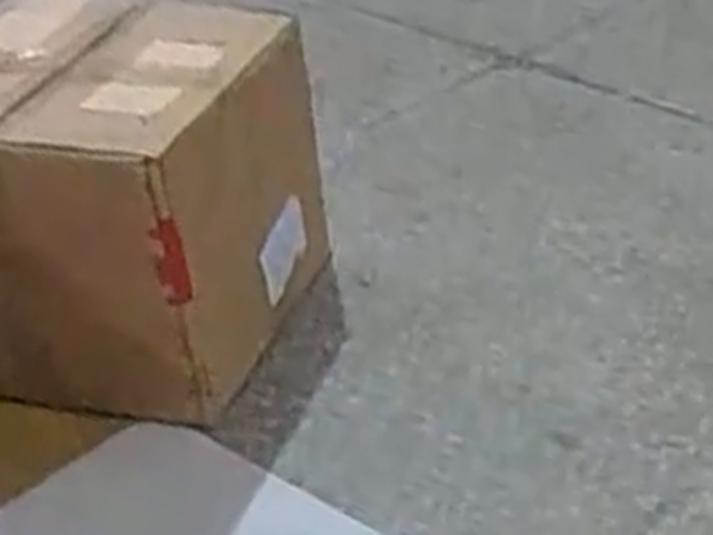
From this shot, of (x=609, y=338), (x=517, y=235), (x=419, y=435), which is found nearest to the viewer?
(x=419, y=435)

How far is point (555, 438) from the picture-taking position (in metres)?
1.394

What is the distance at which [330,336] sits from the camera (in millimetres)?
1648

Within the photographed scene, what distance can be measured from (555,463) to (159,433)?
462mm

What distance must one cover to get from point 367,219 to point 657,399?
56.5cm

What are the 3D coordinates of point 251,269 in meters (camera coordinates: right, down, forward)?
(-0.130, 0.003, 1.633)

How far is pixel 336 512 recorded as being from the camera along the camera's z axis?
1.327m

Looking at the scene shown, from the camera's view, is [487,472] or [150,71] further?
[150,71]

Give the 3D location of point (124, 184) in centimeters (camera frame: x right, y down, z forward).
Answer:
(-23.5, -8.4, 134.8)

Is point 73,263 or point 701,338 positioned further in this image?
point 701,338

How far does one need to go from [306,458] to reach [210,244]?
31.0 cm

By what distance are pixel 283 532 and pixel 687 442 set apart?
0.451 meters

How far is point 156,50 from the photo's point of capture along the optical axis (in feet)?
5.287

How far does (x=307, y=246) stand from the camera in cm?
169.7

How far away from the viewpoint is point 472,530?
4.183 feet

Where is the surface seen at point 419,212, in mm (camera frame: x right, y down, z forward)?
(93, -80, 1897)

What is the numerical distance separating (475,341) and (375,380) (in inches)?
5.43

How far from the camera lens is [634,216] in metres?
1.821

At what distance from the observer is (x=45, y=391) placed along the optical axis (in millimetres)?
1544

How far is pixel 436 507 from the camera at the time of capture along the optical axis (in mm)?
1306

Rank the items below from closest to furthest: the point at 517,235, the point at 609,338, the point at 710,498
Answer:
the point at 710,498 → the point at 609,338 → the point at 517,235

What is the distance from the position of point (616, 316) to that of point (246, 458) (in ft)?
1.633
